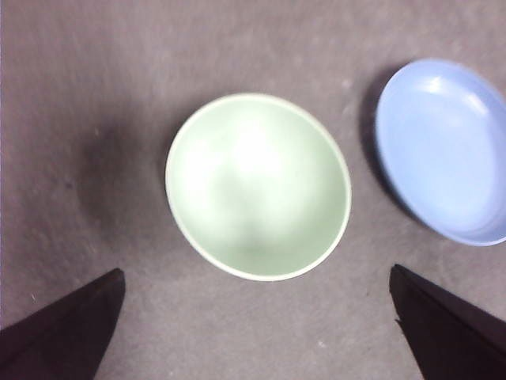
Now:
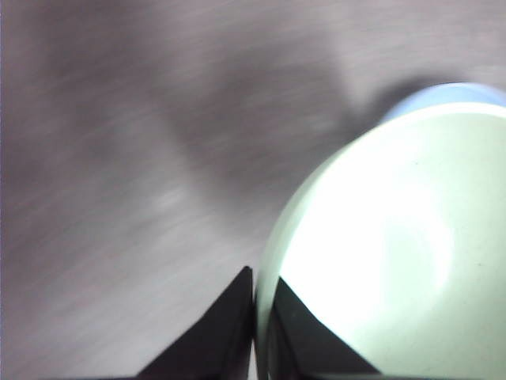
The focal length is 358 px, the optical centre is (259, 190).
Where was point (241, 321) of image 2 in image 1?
on the gripper
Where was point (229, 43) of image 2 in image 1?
[278, 22]
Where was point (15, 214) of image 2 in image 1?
[130, 106]
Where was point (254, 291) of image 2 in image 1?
on the gripper
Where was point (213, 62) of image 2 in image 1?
[267, 32]
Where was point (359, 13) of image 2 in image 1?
[365, 16]
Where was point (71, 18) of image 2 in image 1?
out of view
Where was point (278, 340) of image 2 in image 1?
on the gripper
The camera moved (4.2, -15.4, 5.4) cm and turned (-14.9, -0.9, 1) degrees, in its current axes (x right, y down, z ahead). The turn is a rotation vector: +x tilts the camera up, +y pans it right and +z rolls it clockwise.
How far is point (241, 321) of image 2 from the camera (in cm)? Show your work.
In image 1: it moves with the camera, so can't triangulate
Depth by eye: about 8.8 cm
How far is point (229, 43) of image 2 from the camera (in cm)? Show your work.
In image 1: (278, 22)
Lens distortion: small
With the camera's turn undone = (278, 22) rotated by (14.9, 0.9, -1) degrees = (283, -112)
Disparity in y = -112 - 43 = -155 px
Pixels from centre = -112 - 190 = -302 px
Depth = (focal length * move down - pixels from centre * move ahead) / disparity = (358 * (-15.4) - (-302) * 5.4) / (-155) = (-5513.2 - (-1630.8)) / (-155) = -3882.4 / (-155) = 25.0 cm
